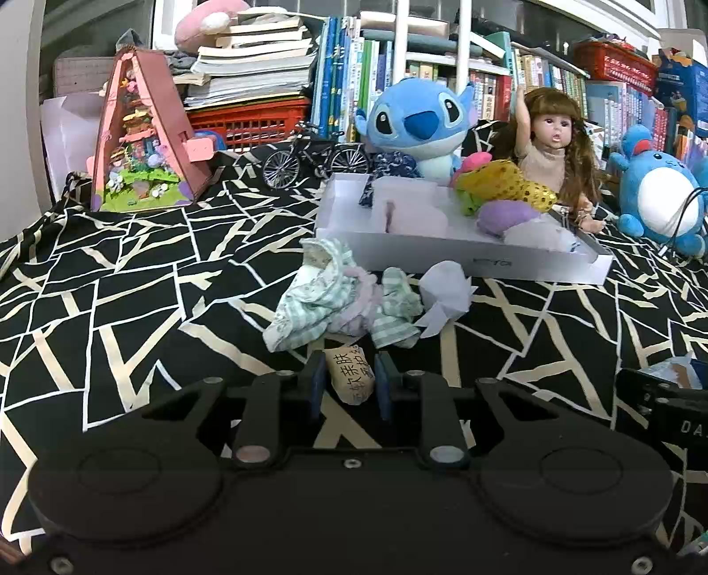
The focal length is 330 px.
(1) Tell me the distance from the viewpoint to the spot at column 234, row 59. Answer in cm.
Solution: Approximately 41.7 cm
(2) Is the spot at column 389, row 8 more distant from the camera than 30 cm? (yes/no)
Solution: Yes
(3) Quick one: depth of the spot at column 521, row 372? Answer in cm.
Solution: Approximately 17.7 cm
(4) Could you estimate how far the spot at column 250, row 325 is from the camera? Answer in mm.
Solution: Approximately 202 mm
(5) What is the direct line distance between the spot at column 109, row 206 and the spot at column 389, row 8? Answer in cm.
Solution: Approximately 77.2 cm
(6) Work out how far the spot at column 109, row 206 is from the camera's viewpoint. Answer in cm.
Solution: Approximately 38.8 cm
